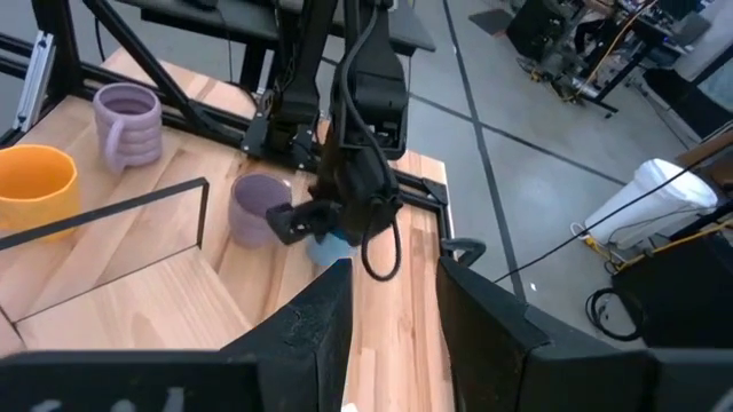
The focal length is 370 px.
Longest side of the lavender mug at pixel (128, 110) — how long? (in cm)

12.4

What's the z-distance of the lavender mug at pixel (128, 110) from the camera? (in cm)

56.6

